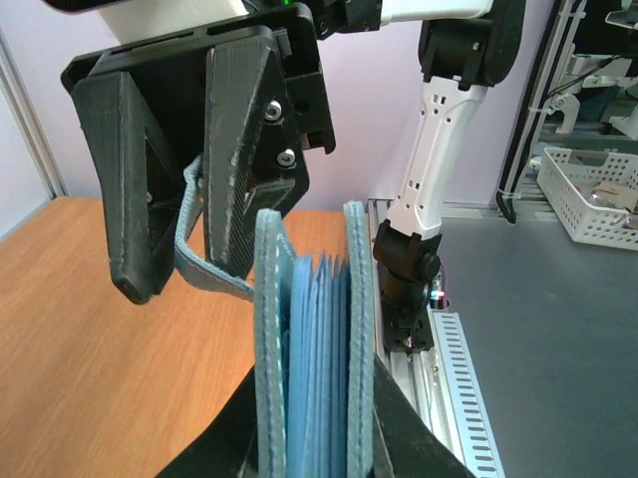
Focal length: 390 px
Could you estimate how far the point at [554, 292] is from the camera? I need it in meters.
0.640

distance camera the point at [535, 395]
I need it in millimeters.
487

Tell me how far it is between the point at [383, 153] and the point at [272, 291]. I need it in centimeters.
77.7

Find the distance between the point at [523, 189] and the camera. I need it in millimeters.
918

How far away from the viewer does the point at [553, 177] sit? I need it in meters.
0.847

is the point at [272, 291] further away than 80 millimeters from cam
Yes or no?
no

